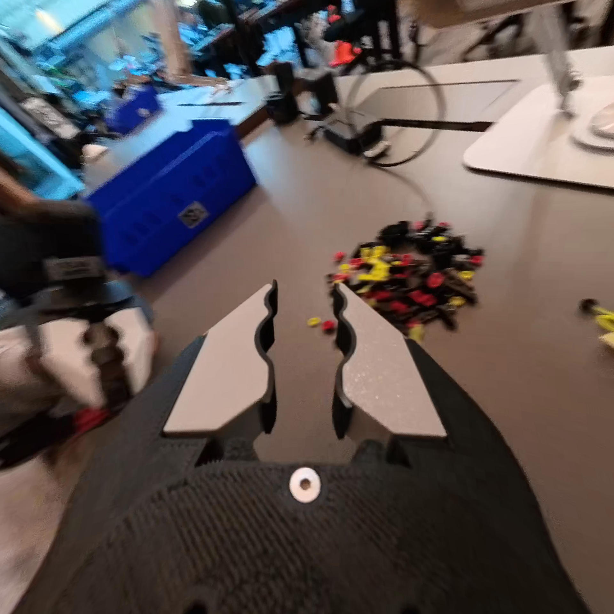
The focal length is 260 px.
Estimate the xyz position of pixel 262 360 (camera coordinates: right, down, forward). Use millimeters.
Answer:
(-14, 17, 83)

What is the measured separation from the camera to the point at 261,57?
11.920ft

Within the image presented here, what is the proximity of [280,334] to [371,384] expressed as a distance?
186 millimetres

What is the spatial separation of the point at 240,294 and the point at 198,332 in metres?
0.066

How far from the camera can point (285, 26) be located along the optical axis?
213.6 cm

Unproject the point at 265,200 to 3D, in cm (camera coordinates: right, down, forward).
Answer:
(-6.9, -17.6, 42.6)

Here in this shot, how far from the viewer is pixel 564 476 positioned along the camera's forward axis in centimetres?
13.1

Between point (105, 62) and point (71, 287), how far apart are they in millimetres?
6741

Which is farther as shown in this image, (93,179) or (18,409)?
(93,179)

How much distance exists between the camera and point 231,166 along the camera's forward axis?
0.424 m

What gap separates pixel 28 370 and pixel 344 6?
404.5 centimetres

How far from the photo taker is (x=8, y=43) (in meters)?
3.915

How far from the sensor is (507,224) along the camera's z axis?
226 millimetres

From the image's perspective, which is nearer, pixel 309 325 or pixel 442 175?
pixel 309 325

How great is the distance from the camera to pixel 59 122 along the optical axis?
6.535ft

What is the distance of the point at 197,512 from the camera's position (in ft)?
0.151
